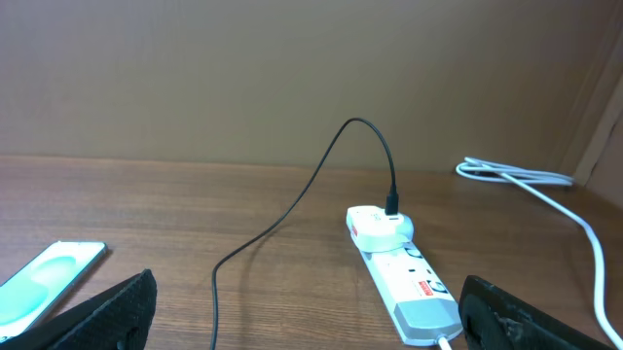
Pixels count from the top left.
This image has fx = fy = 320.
1. Figure out the distance from the fingertips to the phone at (37, 287).
36.6 cm
